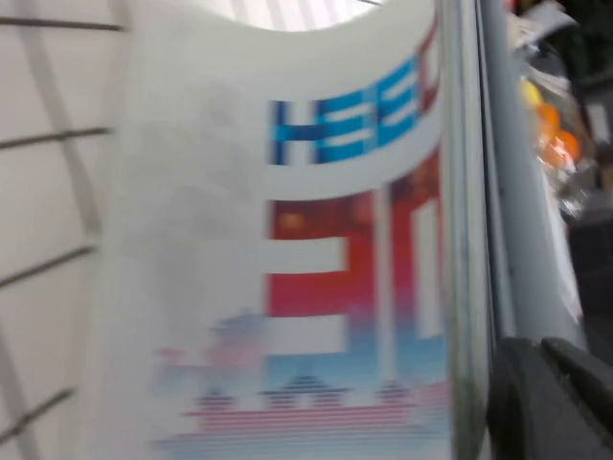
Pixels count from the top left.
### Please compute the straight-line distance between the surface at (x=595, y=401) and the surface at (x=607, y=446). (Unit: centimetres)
1.3 cm

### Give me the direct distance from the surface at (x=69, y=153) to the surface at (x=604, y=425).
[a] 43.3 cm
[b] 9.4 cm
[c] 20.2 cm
c

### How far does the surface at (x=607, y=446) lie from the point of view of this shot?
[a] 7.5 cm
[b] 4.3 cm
a

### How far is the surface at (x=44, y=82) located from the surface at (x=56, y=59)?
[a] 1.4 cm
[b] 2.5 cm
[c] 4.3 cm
a

